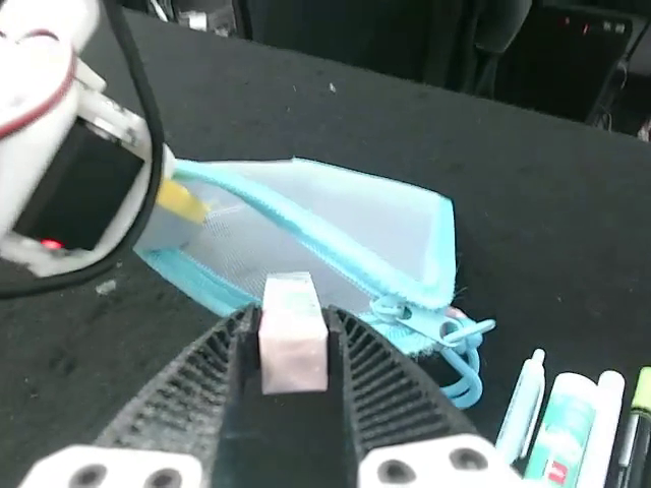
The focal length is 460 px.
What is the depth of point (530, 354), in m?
0.261
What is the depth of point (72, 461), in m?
0.073
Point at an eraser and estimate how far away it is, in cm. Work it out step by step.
Position in the image: (293, 324)
Endpoints: (258, 333), (328, 333)
Size in the image = 328 - 258 = 70 px
True size ≈ 1.8 cm
Depth = focal length × true size / size in the image = 460 × 1.8 / 70 = 11.8 cm
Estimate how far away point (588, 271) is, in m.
0.299
